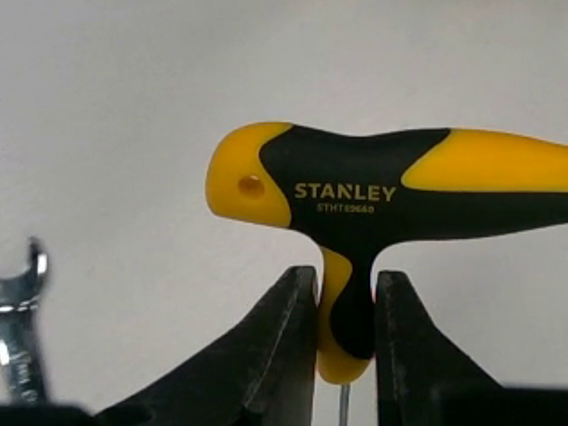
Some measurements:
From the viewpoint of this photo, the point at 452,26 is 38.8cm away.
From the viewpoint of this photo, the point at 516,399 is 3.4cm away.
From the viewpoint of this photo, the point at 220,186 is 13.1cm away.
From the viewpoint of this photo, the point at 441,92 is 37.9cm away.
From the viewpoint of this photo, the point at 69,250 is 31.9cm away.
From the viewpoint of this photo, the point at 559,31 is 40.7cm away.
